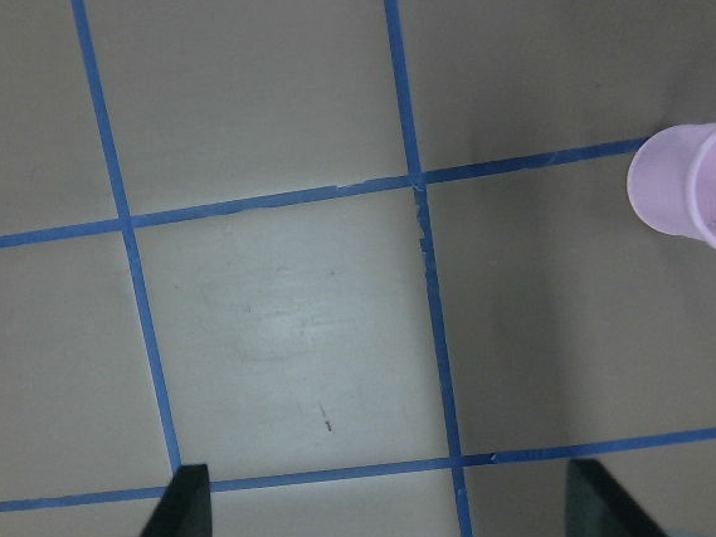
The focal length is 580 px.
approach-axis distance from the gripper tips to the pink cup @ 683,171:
214 millimetres
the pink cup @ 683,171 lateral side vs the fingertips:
right
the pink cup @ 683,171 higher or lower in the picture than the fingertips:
higher
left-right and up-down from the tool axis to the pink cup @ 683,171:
199 millimetres to the right, then 92 millimetres up
